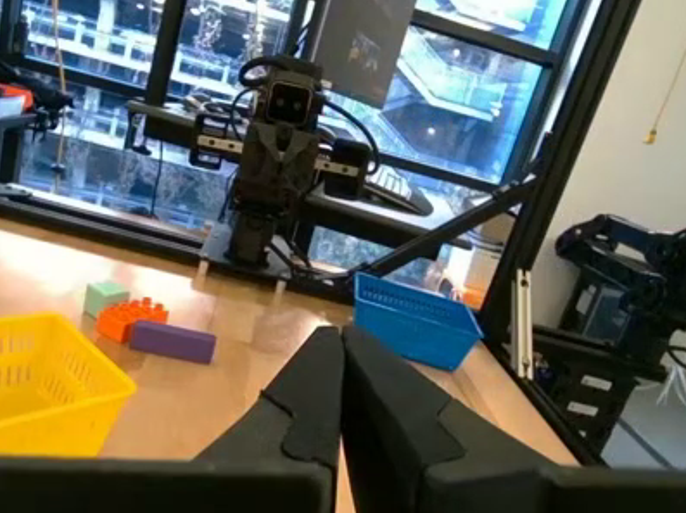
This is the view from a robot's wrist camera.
From the camera's view, if the gripper moved a little rightward, would the space between it and the orange block at (x=116, y=318) get larger or smaller? Format: JSON

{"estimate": "larger"}

Is a leftward sweep from the image centre the one that risks meeting the purple block at (x=158, y=337)? Format: JSON

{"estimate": "yes"}

